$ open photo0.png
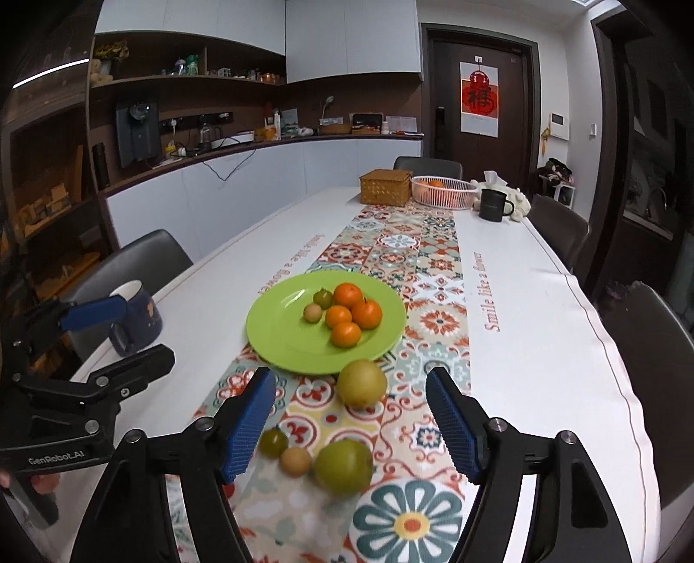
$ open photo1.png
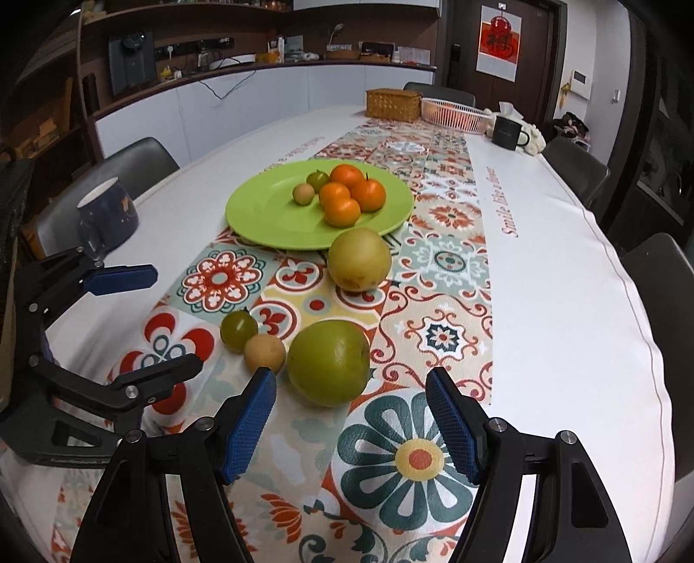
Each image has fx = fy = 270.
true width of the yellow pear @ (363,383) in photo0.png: 0.050 meters
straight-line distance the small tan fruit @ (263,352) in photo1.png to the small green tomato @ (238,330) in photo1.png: 0.026 meters
